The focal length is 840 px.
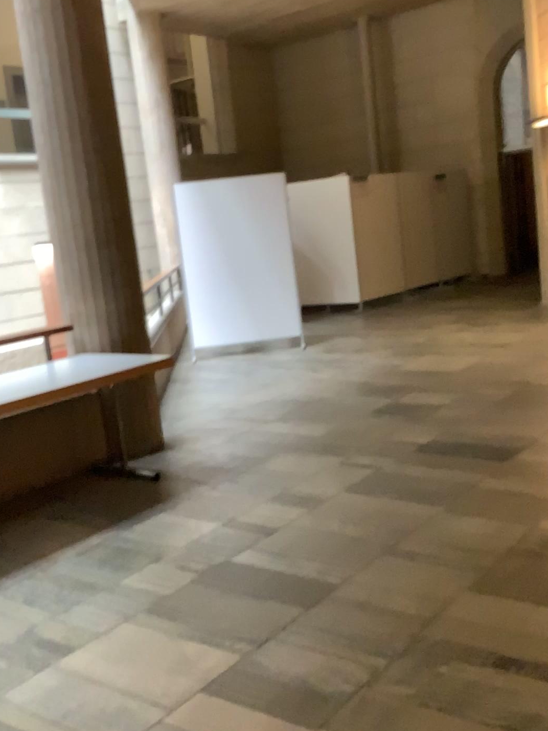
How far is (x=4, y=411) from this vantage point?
411 centimetres

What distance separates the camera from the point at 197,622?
3.16 metres

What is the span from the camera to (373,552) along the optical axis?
362 cm

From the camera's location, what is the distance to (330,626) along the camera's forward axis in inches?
118

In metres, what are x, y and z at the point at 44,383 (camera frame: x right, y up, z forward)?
(-1.22, -0.09, 4.52)

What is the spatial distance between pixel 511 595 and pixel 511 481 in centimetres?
127

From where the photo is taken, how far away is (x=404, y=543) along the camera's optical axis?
366cm

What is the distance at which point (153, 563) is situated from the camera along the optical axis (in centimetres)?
376

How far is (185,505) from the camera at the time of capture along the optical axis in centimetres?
447

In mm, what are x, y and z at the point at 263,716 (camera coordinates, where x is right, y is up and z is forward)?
(-30, -1034, 2518)

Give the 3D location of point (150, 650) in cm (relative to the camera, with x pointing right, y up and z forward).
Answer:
(-43, -100, 299)

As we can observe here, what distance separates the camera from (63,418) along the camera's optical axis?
4.89m

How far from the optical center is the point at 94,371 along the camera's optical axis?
4.70 m
